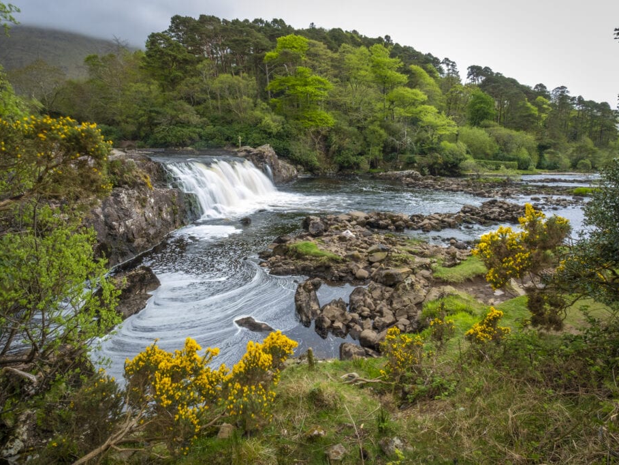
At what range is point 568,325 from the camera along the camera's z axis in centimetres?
600

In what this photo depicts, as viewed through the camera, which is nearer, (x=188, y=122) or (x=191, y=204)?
(x=191, y=204)

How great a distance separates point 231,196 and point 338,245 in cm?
1241

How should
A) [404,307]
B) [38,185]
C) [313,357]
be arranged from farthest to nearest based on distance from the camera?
[404,307] → [313,357] → [38,185]

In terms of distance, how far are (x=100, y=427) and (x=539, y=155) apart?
67.2m

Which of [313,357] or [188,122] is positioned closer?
[313,357]

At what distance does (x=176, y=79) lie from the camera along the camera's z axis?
4632 centimetres

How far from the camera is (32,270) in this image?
416 cm

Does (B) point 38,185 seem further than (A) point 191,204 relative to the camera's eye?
No

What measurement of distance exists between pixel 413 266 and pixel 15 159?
37.1ft

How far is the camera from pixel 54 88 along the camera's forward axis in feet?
132

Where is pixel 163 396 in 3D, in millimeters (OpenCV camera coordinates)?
(-1756, 1973, 3682)

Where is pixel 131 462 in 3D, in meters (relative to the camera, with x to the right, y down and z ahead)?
(-2.05, 2.66, 3.55)

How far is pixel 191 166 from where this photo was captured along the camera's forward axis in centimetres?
2217

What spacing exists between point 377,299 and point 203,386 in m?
6.60

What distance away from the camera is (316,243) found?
14.4m

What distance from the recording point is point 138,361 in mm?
4168

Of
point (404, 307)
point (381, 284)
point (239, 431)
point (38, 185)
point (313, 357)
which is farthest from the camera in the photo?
point (381, 284)

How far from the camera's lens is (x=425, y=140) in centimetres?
4254

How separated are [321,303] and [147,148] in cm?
3600

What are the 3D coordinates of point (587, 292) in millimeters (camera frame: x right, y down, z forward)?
(4061, 881, 4248)

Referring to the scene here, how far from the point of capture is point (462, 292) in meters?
9.21

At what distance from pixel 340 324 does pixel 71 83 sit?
5115cm
